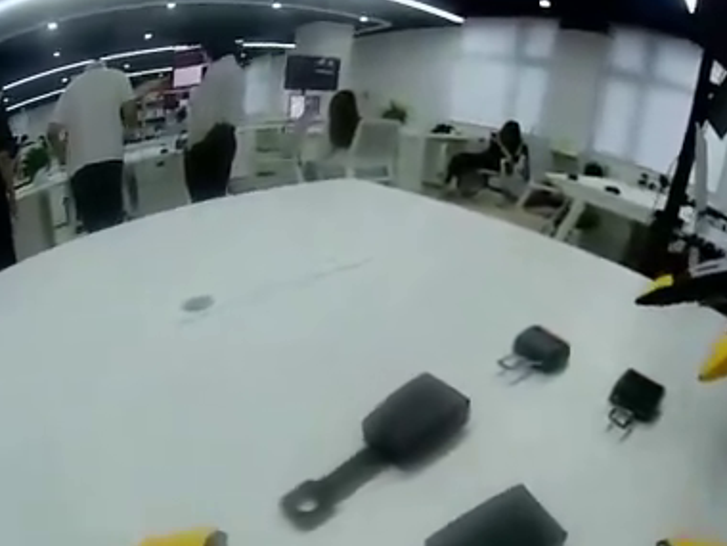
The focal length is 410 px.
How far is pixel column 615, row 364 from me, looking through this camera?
Roughly 39.1 centimetres.
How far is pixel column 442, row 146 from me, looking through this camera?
Roughly 471.1 centimetres.
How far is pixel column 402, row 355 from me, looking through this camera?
Roughly 39.6 centimetres.
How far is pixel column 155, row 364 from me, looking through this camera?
Roughly 36.5 centimetres.
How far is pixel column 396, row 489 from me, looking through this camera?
Roughly 24.4 centimetres.
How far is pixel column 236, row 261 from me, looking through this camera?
Roughly 61.8 centimetres.
